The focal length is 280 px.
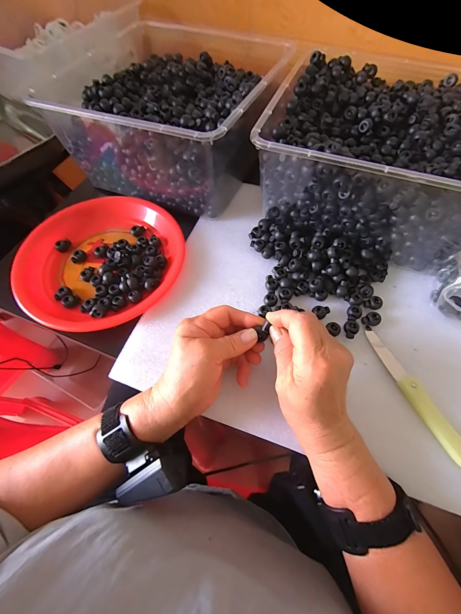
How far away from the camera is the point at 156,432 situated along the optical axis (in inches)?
10.46

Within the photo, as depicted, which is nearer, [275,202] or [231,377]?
[231,377]

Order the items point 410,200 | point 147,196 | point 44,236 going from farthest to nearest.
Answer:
point 147,196 > point 44,236 > point 410,200

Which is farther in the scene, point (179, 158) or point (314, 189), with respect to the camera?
point (179, 158)

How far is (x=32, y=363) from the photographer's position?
37.31 inches

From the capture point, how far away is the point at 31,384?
976 millimetres

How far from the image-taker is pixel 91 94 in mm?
422

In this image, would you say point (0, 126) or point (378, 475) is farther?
point (0, 126)

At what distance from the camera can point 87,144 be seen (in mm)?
410

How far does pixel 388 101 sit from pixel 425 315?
0.301 metres

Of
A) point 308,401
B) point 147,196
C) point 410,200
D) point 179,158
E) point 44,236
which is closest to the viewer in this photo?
point 308,401

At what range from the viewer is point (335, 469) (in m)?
0.241

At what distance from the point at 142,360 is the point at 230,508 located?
0.744 ft

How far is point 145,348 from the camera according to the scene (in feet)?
1.111

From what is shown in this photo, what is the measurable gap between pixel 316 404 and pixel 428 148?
37.9cm

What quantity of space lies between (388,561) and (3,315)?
1.504 meters

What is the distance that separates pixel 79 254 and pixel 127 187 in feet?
0.457

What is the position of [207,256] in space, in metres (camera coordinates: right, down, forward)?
(-0.034, -0.074, 0.406)

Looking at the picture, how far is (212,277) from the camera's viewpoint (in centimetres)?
38.7

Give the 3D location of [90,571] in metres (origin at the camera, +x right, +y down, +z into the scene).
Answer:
(-0.095, 0.179, 0.190)

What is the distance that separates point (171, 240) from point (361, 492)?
1.225ft

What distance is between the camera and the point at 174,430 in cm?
28.1

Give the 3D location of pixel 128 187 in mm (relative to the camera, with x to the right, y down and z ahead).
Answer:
(-168, -196, 461)
